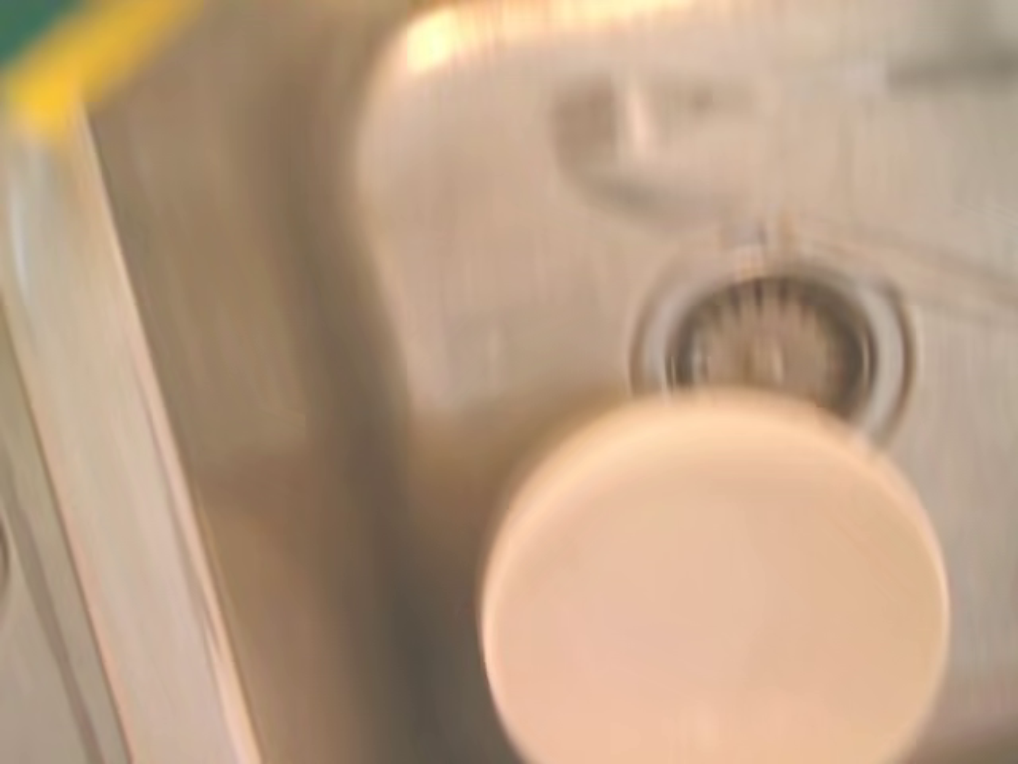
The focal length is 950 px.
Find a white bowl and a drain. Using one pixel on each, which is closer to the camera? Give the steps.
White bowl: at (716, 581), depth: about 30.5 cm
Drain: at (780, 343), depth: about 38.7 cm
Depths: 30.5 < 38.7
Closer to the camera: white bowl
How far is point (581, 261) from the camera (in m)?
0.382
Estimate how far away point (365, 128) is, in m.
0.371
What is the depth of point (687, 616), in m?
0.307
